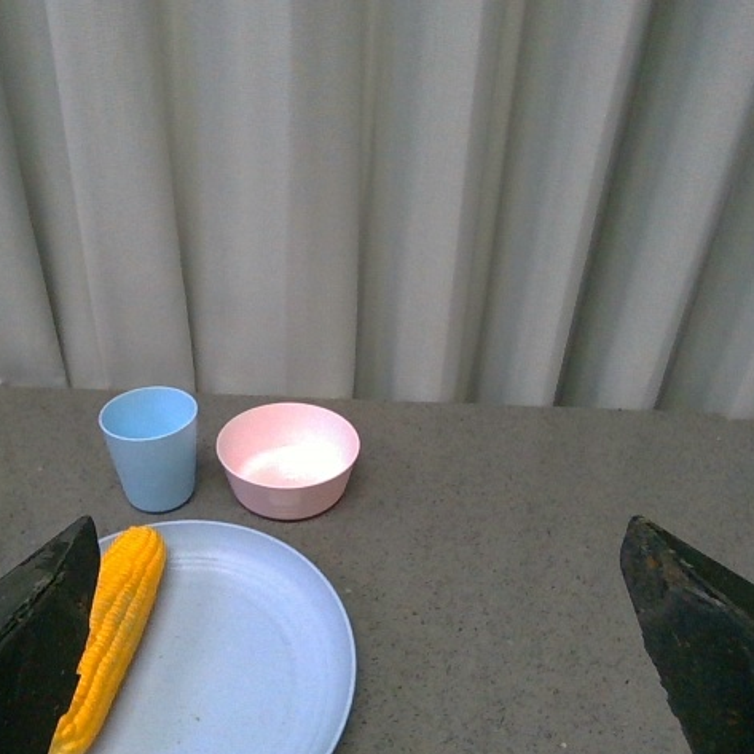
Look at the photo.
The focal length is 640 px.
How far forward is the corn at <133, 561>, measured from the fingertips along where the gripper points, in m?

Projected onto the approach axis, the distance from the fingertips to the corn at <133, 561> comes to 0.227 m.

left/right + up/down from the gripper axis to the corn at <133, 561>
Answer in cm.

To center the corn at <133, 561> on the tool axis, the gripper moves 11.5 cm to the left and 23.5 cm down.

